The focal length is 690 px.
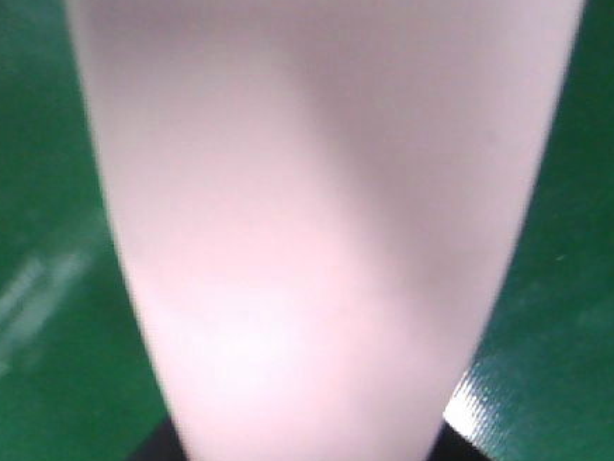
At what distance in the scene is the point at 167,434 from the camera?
89 mm

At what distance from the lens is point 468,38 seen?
0.217 ft

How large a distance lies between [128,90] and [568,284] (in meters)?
0.115

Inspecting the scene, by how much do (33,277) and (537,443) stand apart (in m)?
0.129

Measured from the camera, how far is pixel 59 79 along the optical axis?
135 millimetres

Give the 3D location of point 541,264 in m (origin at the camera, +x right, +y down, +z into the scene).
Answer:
(0.051, 0.007, 0.151)

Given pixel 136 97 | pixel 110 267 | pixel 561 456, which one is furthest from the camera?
pixel 561 456

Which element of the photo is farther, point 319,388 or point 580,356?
point 580,356

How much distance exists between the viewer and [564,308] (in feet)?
0.514

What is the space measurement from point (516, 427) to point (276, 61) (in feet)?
0.457

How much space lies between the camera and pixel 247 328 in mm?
74

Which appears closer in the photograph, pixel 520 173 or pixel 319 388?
pixel 319 388

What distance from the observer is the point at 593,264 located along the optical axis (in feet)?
0.494

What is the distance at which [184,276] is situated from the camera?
0.245ft

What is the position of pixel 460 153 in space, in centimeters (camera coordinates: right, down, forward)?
(1.6, -0.8, 7.1)

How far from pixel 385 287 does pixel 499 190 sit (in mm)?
21

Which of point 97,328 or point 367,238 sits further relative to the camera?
point 97,328

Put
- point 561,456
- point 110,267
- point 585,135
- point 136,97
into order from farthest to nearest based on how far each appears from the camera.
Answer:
point 561,456
point 110,267
point 585,135
point 136,97

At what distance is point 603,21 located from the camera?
125 mm

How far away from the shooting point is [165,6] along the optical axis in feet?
0.214

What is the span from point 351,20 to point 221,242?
2.6 centimetres

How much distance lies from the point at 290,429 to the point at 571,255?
94 millimetres

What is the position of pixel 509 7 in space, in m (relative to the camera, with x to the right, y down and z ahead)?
(0.022, -0.025, 0.078)
